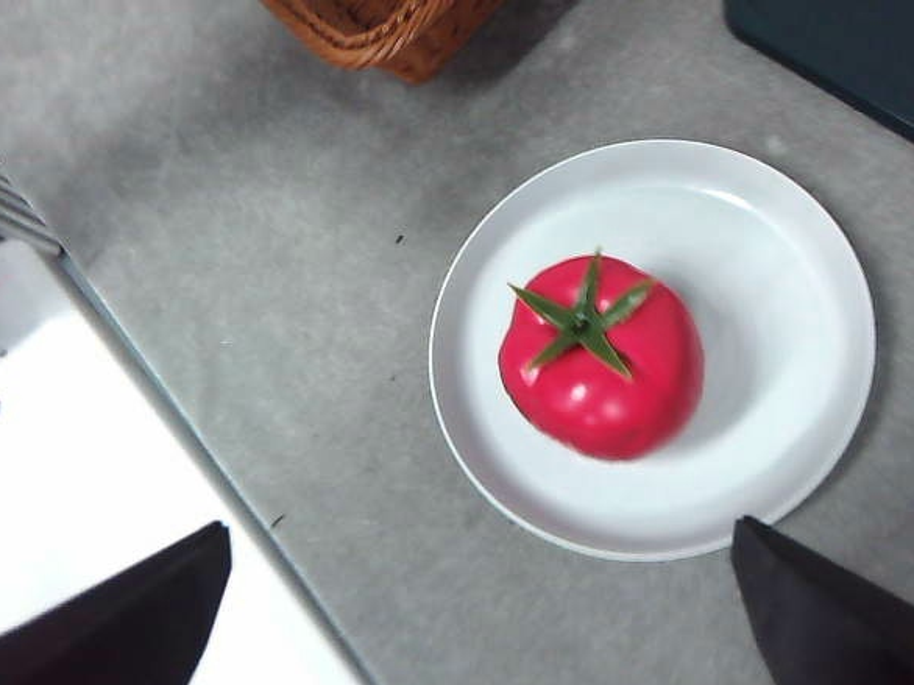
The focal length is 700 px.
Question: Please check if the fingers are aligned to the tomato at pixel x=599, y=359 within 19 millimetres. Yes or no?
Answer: No

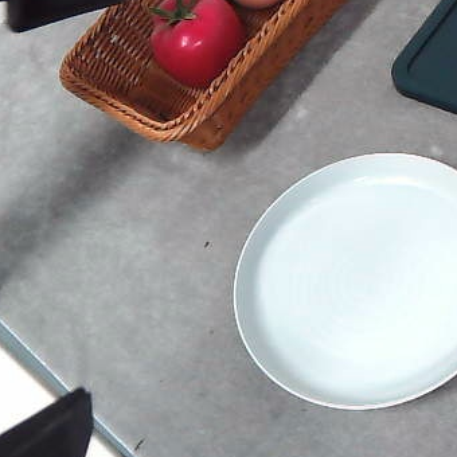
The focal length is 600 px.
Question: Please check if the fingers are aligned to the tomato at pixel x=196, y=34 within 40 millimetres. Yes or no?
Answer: No

